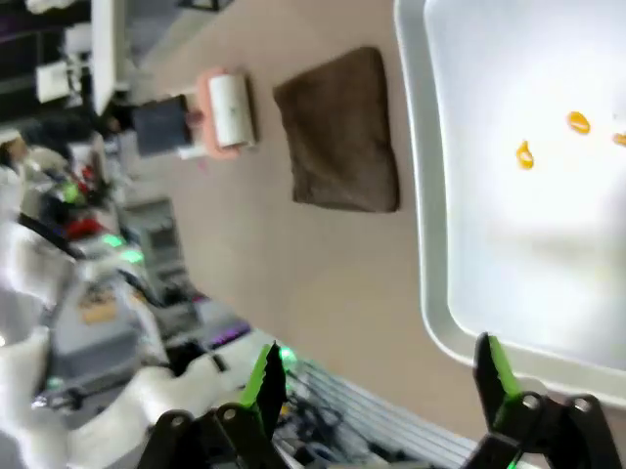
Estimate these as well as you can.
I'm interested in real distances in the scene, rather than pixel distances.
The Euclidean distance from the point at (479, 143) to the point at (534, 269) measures 112 mm.
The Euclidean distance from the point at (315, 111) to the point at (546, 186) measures 254 mm.
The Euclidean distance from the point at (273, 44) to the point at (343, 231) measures 266 mm.
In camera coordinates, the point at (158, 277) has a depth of 2056 mm.
